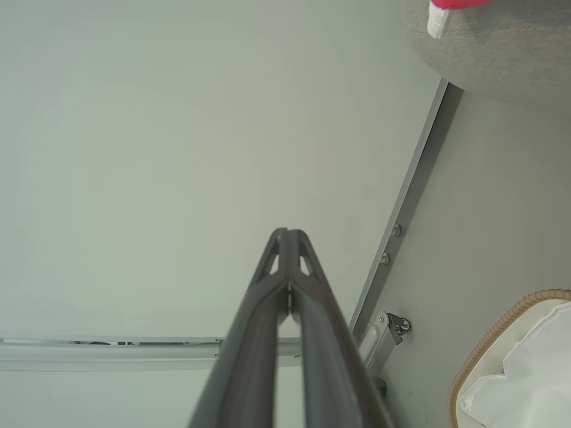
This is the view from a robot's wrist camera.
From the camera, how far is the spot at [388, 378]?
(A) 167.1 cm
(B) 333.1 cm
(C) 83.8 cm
(C)
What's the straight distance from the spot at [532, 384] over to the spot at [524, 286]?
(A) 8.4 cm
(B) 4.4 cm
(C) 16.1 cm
(C)
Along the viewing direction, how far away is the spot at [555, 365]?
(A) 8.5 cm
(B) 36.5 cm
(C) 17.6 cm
(B)
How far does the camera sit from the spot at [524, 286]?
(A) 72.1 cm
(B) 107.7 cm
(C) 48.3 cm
(C)
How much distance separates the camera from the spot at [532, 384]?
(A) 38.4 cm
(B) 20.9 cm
(A)
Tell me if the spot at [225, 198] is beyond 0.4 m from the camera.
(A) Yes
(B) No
(A)
